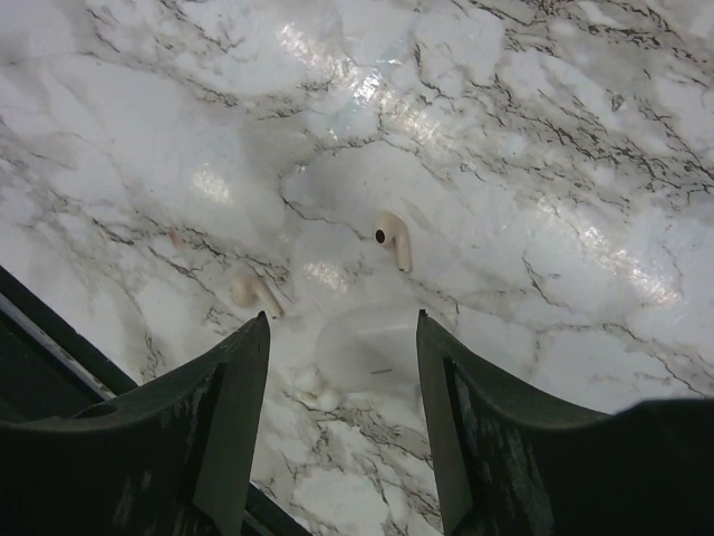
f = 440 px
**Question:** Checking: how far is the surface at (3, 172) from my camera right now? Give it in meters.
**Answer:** I'd say 0.266 meters.

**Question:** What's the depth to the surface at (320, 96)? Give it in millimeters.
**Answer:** It's about 218 millimeters away.

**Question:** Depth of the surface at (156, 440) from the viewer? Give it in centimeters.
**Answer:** 6.9 centimeters or so.

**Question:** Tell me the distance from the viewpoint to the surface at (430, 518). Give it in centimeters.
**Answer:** Depth: 23.7 centimeters.

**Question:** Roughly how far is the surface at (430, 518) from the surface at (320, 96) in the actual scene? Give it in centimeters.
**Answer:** Somewhere around 23.0 centimeters.

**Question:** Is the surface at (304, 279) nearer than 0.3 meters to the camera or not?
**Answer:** Yes.

